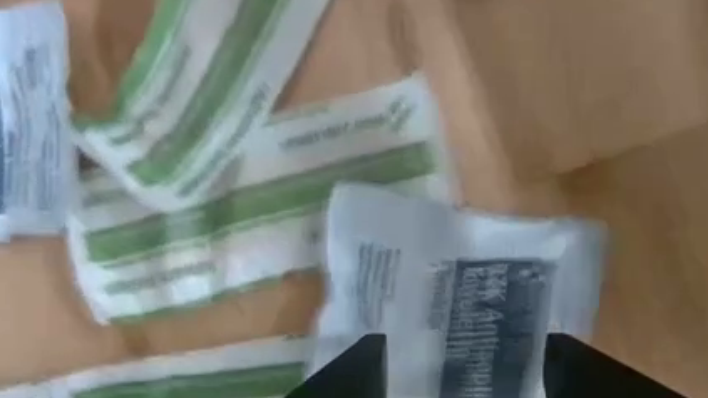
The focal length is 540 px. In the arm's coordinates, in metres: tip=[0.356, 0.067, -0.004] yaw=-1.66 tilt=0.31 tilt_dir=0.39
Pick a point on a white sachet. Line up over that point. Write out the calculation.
White sachet: pixel (461, 328)
Where the gripper would land: (475, 346)
Error right in the image ≈ -0.002 m
Error up in the image ≈ 0.004 m
Image right, in the arm's axes = (cos(yaw), sin(yaw)) = (cos(-1.66), sin(-1.66)) = (-0.089, -0.996)
Image up, in the arm's axes = (-sin(yaw), cos(yaw)) = (0.996, -0.089)
Move = error right * image right + error up * image up = -0.002 * (-0.089, -0.996) + 0.004 * (0.996, -0.089) = (0.004, 0.002) m
Target = tip + move = (0.356, 0.067) + (0.004, 0.002) = (0.360, 0.069) m
Distance to move = sqrt(0.004^2 + 0.002^2) = 0.004 m
Lined up to begin with (within 0.02 m)? 0.004 < 0.02, so yes
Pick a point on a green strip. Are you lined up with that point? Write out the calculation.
Green strip: pixel (253, 194)
Where the gripper would land: (475, 346)
Error right in the image ≈ -0.046 m
Error up in the image ≈ 0.032 m
Image right, in the arm's axes = (cos(yaw), sin(yaw)) = (cos(-1.66), sin(-1.66)) = (-0.089, -0.996)
Image up, in the arm's axes = (-sin(yaw), cos(yaw)) = (0.996, -0.089)
Move = error right * image right + error up * image up = -0.046 * (-0.089, -0.996) + 0.032 * (0.996, -0.089) = (0.036, 0.043) m
Target = tip + move = (0.356, 0.067) + (0.036, 0.043) = (0.392, 0.110) m
Distance to move = sqrt(0.036^2 + 0.043^2) = 0.056 m
Lined up (within 0.02 m)? 0.056 >= 0.02, so no
